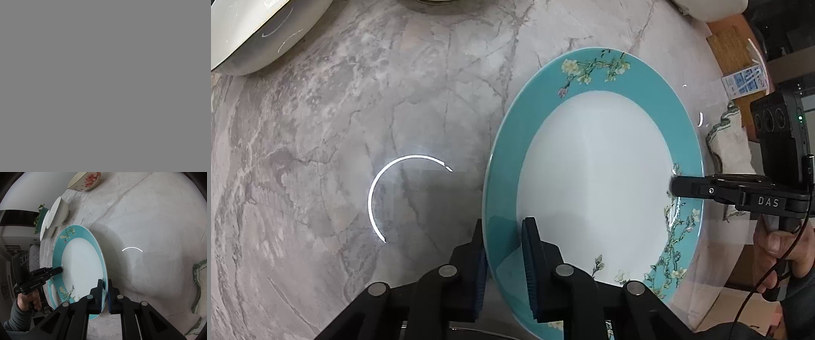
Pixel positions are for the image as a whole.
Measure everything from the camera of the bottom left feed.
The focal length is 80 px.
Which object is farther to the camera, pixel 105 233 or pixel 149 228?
pixel 105 233

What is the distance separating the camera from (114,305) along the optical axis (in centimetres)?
7.1

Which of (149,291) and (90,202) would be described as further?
(90,202)

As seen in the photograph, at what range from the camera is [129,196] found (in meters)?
0.102

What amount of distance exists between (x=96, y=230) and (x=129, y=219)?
67 mm

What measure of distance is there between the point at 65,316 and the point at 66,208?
0.843 ft

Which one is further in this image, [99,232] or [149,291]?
[99,232]

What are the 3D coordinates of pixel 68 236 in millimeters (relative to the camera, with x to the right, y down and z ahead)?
(-87, -63, 175)

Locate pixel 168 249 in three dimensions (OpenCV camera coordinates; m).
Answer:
(0.085, -0.017, 0.077)

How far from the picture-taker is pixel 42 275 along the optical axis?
0.154 metres

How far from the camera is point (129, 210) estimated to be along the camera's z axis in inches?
4.18

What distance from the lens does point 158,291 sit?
0.263ft

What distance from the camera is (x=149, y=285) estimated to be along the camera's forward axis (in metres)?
0.089

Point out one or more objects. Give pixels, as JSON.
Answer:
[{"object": "green-edged cloth", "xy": [200, 285]}]

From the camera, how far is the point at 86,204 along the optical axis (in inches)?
6.62

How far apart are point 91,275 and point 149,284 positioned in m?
0.104

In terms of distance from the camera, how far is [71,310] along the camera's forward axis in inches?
2.45

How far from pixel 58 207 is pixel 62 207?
0.014m
